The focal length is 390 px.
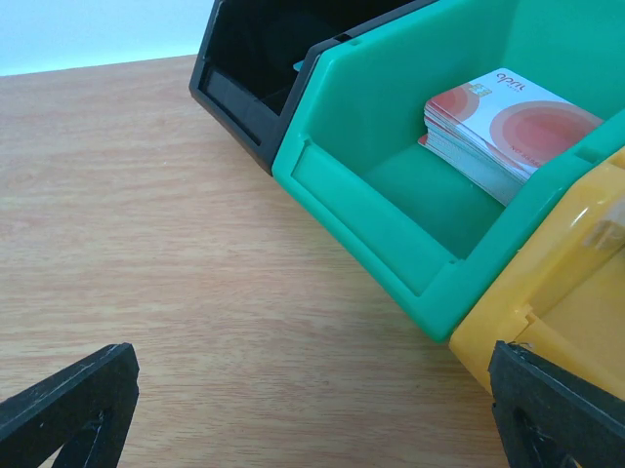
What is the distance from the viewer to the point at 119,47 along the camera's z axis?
418 mm

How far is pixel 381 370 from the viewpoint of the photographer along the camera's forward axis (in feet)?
0.518

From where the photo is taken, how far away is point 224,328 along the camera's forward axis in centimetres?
18.0

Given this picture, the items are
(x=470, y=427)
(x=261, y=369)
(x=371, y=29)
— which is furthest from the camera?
(x=371, y=29)

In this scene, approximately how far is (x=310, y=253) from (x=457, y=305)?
89 millimetres

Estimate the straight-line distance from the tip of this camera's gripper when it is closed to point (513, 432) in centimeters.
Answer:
4.7

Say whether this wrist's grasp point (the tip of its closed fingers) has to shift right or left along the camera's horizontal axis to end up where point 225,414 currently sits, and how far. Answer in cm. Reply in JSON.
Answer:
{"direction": "left", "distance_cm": 3.5}

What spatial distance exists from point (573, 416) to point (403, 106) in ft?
0.599

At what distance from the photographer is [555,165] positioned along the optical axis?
11.9 cm

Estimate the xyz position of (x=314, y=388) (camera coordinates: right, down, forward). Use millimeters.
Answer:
(2, 65, 157)

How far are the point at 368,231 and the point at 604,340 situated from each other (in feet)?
0.323

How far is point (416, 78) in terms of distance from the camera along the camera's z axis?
21.0 centimetres

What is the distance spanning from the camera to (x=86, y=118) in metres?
0.333

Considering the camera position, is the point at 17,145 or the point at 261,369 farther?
the point at 17,145

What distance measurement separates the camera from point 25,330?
194mm

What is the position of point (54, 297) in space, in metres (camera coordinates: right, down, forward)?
(-0.138, 0.036, 0.205)

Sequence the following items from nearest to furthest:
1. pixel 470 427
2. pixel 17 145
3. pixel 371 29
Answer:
pixel 470 427, pixel 371 29, pixel 17 145

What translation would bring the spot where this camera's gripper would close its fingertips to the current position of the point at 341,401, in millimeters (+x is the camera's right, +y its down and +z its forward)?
(12, 34, 57)

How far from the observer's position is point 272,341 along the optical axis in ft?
0.566

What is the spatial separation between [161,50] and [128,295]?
326mm

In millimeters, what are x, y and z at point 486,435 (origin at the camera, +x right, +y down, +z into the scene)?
(64, 74, 137)

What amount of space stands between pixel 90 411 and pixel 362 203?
0.120m

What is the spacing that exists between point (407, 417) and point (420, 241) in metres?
0.067

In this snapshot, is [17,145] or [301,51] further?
[17,145]

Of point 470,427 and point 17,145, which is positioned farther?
point 17,145

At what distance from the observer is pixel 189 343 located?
0.581 feet

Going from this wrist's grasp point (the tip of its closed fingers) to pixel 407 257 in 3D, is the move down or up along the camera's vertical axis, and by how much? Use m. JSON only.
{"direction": "up", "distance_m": 0.024}
